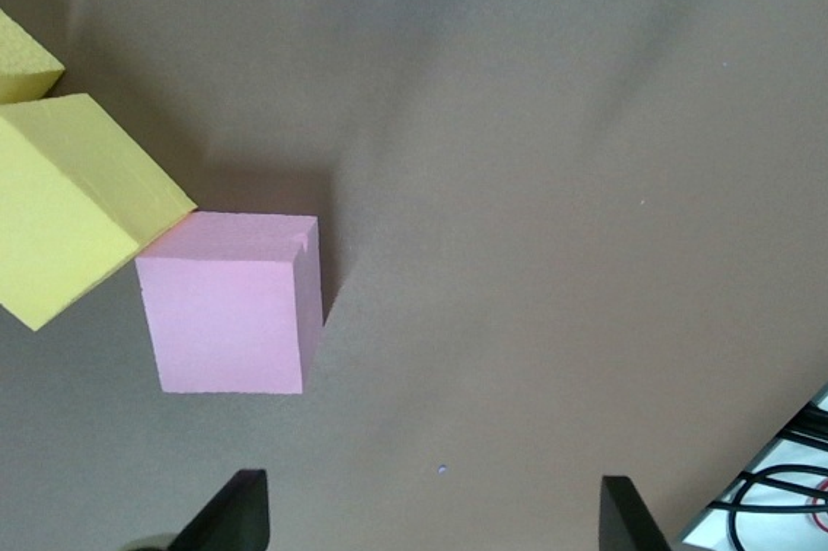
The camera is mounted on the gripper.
hand-frame displacement to the yellow block at x=31, y=69: left by 6.3 inches, up by 5.6 inches and forward by 2.6 inches
